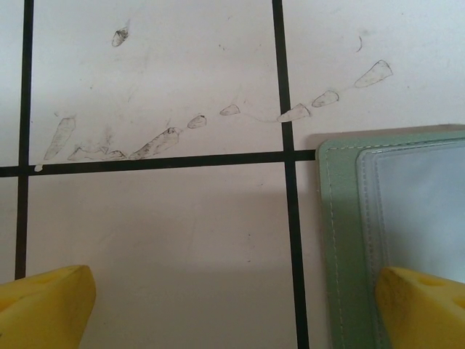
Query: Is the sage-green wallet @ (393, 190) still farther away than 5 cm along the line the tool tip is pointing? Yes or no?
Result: no
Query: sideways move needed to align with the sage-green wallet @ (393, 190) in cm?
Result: 5.7 cm to the right
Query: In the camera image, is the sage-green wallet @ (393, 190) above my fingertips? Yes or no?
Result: yes
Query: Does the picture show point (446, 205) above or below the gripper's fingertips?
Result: above
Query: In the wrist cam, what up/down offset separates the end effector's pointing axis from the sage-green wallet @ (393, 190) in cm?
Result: 2.2 cm up
